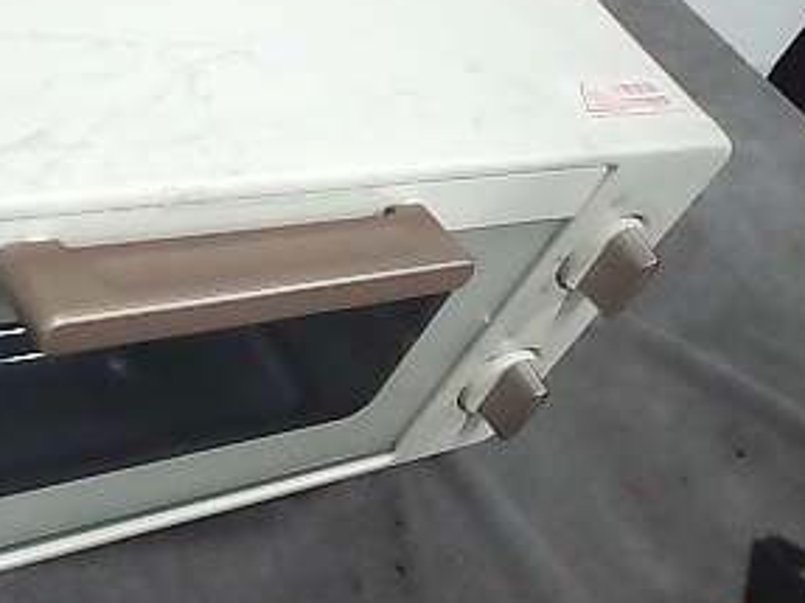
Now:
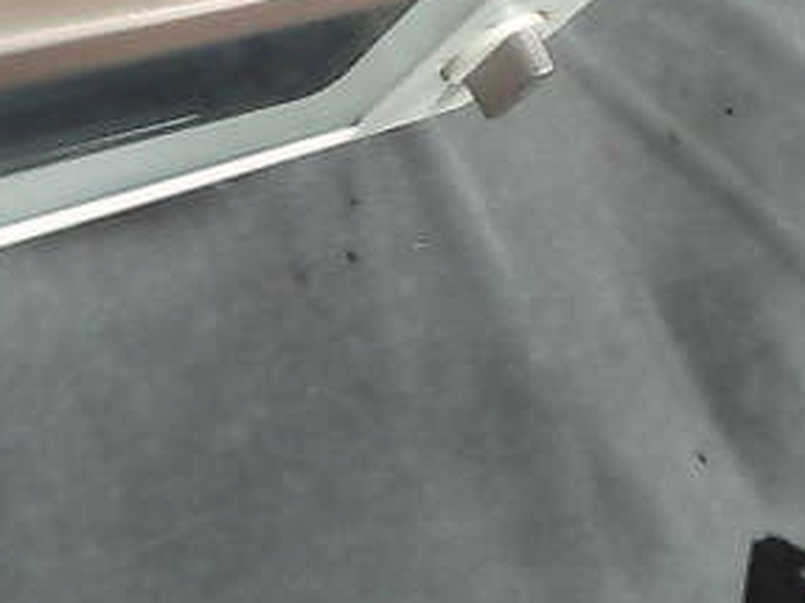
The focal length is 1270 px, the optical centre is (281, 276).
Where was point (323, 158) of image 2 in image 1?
[370, 482]
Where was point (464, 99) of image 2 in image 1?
[486, 431]
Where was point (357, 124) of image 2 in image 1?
[394, 449]
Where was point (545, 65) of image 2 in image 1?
[540, 389]
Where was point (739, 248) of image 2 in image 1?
hidden
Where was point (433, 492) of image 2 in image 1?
out of view
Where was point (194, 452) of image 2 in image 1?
out of view
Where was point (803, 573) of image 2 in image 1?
on the gripper
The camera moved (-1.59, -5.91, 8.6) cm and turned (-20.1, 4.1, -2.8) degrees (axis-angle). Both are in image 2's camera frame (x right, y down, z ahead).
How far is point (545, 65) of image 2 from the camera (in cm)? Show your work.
Match in image 1: (540, 389)
Lens distortion: small
With the camera's turn undone = (540, 389) rotated by (20.1, -4.1, 2.8) degrees = (457, -53)
Parallax in y = -53 - 65 = -118 px
Pixels from centre = -53 - 276 = -329 px
Depth = (focal length × move down - pixels from centre × move ahead) / parallax = (1270 × (-5.91) - (-329) × 8.6) / (-118) = (-7505.7 - (-2829.4)) / (-118) = -4676.3 / (-118) = 39.6 cm
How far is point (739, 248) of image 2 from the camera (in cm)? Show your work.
Match in image 1: hidden, so can't triangulate
Estimated depth ≈ 56.2 cm
